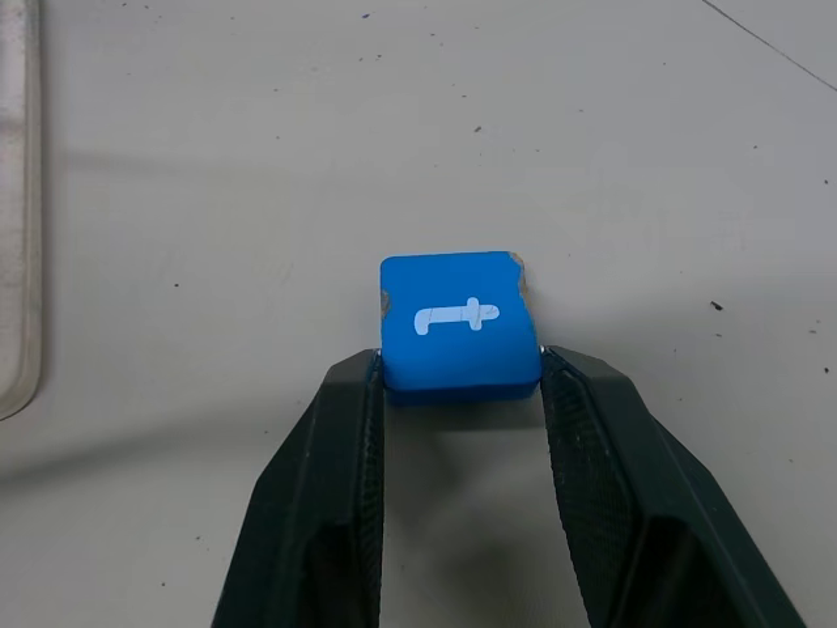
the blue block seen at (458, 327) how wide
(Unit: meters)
0.029 m
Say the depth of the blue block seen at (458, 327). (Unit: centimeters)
9.8 cm
